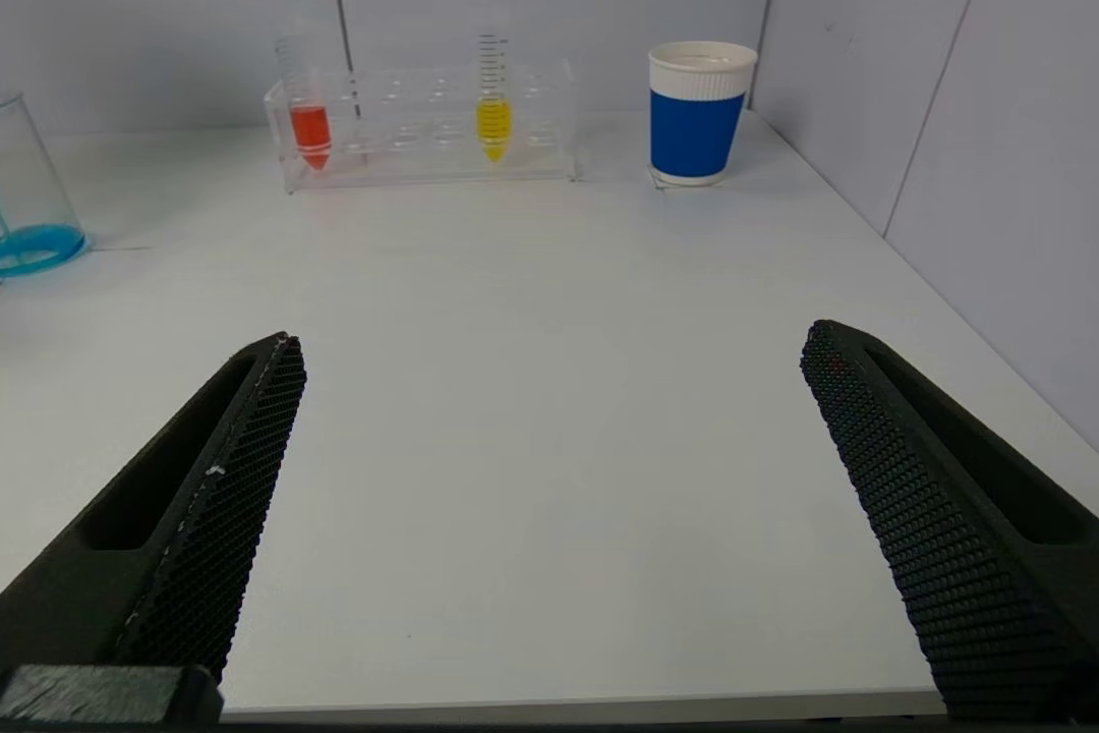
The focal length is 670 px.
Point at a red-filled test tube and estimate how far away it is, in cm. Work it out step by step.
Position in the image: (309, 120)
Edge pixels: (306, 105), (319, 170)
Apparent size = sqrt((319 - 306)^2 + (170 - 105)^2) = 66 px
Physical size: about 4.9 cm
Depth = focal length * physical size / apparent size = 670 * 4.9 / 66 = 49.7 cm
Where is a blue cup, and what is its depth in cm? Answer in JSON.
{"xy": [703, 69], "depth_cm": 45.4}
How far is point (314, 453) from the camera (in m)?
0.300
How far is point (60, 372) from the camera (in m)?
0.356
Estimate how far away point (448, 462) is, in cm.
29.4
